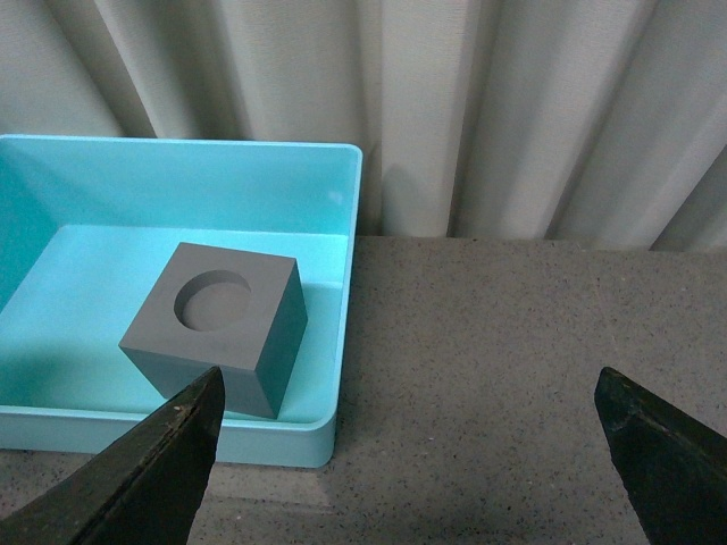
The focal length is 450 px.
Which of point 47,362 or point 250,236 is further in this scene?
point 250,236

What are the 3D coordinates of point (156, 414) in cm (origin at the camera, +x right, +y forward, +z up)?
(-3.8, 8.1, -2.5)

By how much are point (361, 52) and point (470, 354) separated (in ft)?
0.841

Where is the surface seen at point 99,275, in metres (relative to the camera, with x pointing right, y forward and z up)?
(-0.246, 0.417, 0.003)

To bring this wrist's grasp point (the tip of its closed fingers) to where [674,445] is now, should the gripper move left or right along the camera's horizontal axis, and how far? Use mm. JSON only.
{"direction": "right", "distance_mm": 46}

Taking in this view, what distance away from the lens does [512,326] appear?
1.253ft

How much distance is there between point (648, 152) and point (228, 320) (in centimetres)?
38.4

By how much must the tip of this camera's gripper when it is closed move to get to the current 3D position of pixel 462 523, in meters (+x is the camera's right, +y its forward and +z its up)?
(0.055, 0.187, -0.135)

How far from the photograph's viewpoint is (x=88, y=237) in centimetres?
44.5

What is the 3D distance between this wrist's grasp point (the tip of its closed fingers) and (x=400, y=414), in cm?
24.6

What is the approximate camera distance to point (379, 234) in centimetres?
48.4

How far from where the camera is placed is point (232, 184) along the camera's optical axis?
0.405m

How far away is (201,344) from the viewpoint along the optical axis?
277 mm

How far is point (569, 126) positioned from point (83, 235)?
0.459 meters

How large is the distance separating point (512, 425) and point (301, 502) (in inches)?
6.22

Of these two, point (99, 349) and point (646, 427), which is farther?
point (99, 349)

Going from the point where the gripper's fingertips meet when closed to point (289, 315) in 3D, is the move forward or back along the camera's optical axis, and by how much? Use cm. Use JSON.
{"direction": "forward", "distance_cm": 22.1}

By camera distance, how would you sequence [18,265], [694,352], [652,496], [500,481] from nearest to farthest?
[652,496], [500,481], [694,352], [18,265]

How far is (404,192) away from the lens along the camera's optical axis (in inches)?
16.43

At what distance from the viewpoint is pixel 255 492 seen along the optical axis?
300 mm

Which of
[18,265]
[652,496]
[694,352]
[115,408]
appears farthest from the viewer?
[18,265]

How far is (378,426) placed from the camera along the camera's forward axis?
327 millimetres

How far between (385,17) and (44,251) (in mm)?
382

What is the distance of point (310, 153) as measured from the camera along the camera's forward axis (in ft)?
1.238

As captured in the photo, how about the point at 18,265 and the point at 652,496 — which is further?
the point at 18,265

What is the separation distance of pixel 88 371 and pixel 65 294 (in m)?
0.093

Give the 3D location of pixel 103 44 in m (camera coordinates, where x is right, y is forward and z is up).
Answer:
(-0.200, 0.344, 0.179)
